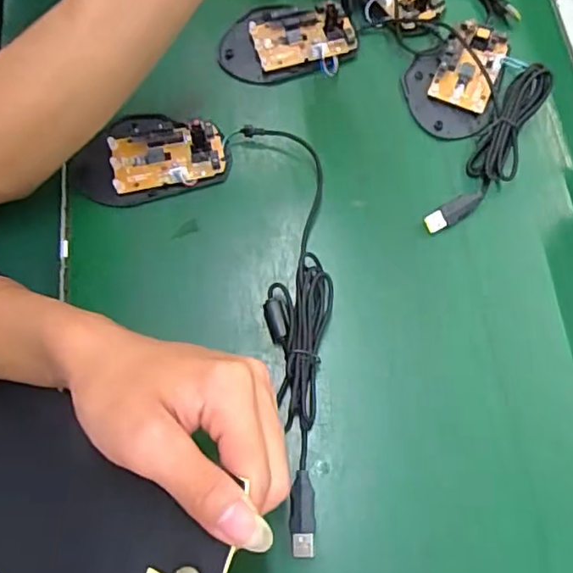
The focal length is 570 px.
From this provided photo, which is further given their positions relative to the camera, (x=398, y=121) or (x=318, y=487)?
(x=398, y=121)

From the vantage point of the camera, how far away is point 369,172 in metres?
0.429

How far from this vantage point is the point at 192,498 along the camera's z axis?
228 millimetres

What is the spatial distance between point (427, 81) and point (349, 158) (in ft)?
0.311

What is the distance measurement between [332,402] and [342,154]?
188 mm

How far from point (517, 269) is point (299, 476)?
0.214 metres

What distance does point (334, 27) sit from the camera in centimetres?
46.5

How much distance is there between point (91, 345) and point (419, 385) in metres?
0.212

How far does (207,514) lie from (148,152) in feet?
0.921

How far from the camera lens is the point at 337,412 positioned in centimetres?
36.3

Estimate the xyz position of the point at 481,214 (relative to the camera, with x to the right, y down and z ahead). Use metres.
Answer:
(0.141, -0.052, 0.413)

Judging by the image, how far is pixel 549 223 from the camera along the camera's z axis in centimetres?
42.1

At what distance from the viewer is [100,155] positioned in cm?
41.6

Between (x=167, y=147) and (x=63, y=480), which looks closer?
(x=63, y=480)

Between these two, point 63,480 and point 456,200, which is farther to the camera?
point 456,200

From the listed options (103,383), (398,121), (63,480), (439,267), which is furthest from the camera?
(398,121)

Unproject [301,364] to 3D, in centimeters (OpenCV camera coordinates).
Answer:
(0.9, 4.8, 35.5)

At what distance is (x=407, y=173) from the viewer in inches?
16.79

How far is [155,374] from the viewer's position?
9.83 inches

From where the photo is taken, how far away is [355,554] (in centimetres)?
33.2

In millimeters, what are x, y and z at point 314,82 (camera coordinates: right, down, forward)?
(23, -163, 460)

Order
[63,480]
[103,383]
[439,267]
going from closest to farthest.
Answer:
[103,383] < [63,480] < [439,267]

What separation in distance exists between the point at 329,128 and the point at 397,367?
7.53 inches
